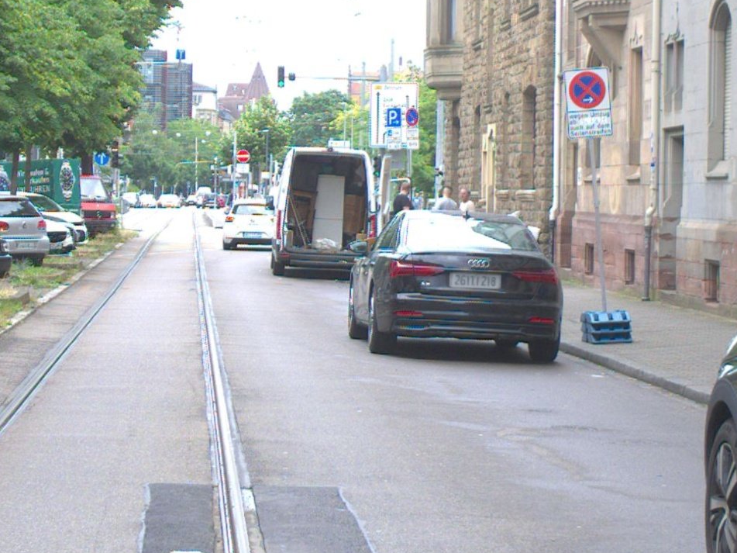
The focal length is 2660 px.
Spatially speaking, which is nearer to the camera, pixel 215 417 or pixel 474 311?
pixel 215 417

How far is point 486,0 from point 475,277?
40155mm

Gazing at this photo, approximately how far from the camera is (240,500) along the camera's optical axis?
13130 mm

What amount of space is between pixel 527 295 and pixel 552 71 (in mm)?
25109

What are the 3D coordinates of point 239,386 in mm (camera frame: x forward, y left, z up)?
(20912, 1014, -860)

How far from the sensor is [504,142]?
58.2 meters

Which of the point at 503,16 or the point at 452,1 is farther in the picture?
the point at 452,1

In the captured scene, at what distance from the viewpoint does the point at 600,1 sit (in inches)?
1643

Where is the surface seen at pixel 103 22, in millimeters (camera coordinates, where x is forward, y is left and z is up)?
(53548, 5367, 5101)

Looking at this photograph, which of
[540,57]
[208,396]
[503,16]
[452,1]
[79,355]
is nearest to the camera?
[208,396]

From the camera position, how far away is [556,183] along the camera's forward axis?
51779 millimetres

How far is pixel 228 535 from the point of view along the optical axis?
11.7 m

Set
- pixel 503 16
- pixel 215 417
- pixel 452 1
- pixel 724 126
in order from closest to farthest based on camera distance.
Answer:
pixel 215 417 → pixel 724 126 → pixel 503 16 → pixel 452 1

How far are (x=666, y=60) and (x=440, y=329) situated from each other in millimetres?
15475

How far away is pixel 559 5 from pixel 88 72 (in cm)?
900

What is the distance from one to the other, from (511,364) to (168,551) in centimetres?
1410

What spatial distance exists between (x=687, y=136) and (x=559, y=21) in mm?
12754

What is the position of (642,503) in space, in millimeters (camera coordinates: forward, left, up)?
(13428, -1369, -1131)

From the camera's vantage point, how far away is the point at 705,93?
36.2 metres

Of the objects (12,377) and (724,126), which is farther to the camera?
(724,126)

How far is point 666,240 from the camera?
38.6 meters

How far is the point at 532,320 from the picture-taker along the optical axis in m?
25.5

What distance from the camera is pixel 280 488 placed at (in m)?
13.5
